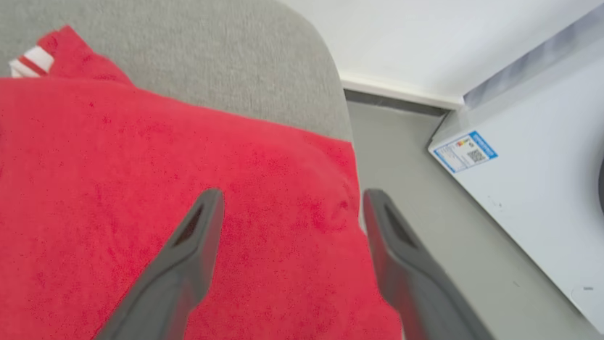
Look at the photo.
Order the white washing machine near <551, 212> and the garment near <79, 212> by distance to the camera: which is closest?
the garment
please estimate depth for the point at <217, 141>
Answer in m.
approximately 0.178 meters
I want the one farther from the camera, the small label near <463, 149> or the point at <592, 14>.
the small label near <463, 149>
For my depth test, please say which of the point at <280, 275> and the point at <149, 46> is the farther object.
the point at <149, 46>
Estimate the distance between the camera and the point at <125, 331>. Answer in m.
approximately 0.061 meters
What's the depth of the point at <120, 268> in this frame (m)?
approximately 0.137 meters
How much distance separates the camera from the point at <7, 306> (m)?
approximately 0.118 meters
